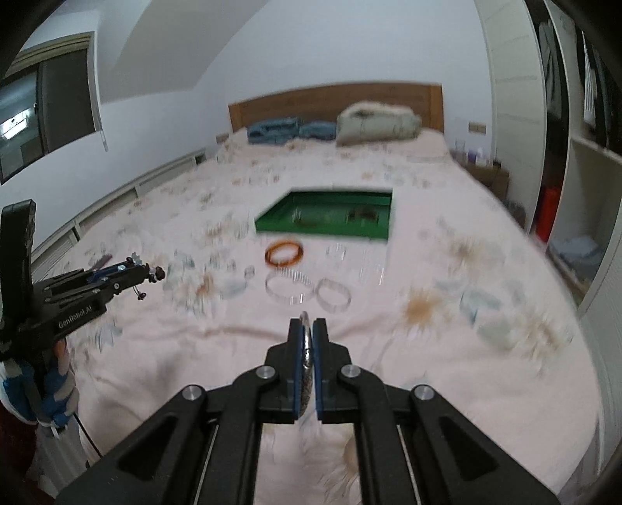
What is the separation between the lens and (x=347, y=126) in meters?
1.303

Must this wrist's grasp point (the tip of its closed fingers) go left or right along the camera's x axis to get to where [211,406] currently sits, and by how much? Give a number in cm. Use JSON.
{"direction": "left", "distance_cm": 3.3}

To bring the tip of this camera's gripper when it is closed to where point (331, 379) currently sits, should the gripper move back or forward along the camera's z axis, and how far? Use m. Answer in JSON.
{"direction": "back", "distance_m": 0.051}

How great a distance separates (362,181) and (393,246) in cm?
42.5

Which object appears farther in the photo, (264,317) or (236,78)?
(236,78)

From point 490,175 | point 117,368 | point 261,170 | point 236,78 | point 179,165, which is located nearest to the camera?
point 117,368

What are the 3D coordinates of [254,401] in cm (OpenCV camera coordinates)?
(-1.6, 4.3, 6.3)

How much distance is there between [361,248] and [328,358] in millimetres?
371

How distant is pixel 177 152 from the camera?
1897 mm

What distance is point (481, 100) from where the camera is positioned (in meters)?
1.190

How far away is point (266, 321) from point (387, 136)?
136.2 cm

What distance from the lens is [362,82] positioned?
4.735 ft

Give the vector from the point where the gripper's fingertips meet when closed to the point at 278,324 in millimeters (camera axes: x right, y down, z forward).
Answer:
(-42, 51, 193)

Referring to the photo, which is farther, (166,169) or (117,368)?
(166,169)

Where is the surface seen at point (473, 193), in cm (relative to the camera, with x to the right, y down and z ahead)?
(53.6, -22.1, 61.8)

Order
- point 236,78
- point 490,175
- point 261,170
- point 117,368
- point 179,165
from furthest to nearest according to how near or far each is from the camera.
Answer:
1. point 179,165
2. point 236,78
3. point 490,175
4. point 261,170
5. point 117,368

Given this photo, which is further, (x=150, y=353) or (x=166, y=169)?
(x=166, y=169)

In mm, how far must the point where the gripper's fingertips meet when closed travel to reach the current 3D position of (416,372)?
176

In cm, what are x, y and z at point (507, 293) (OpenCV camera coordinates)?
(30.9, 5.0, 27.3)

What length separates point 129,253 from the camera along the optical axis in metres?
0.589

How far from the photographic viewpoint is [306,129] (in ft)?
4.968

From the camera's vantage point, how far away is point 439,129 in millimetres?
1438

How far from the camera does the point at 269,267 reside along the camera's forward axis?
432mm

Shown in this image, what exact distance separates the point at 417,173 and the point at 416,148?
0.498 meters

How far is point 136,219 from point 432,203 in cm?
113.0

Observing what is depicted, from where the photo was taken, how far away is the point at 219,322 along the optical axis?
33.3 cm

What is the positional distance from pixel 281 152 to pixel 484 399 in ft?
5.378
